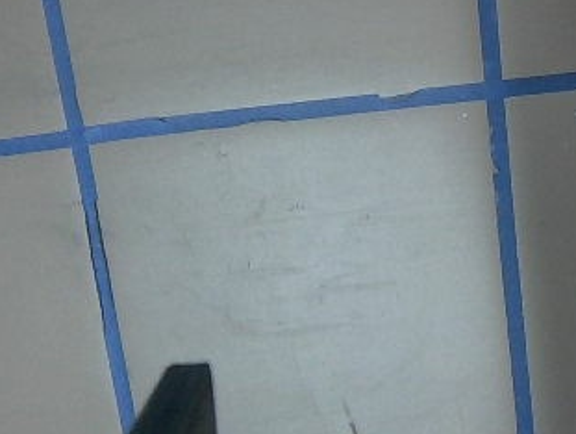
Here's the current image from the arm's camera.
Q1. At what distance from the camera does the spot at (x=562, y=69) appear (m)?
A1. 0.449 meters

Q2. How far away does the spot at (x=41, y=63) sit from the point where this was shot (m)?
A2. 0.508 meters

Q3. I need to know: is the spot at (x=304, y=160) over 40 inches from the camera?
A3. no

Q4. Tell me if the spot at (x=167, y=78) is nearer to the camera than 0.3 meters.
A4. no

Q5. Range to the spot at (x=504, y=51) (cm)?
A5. 45.3 centimeters

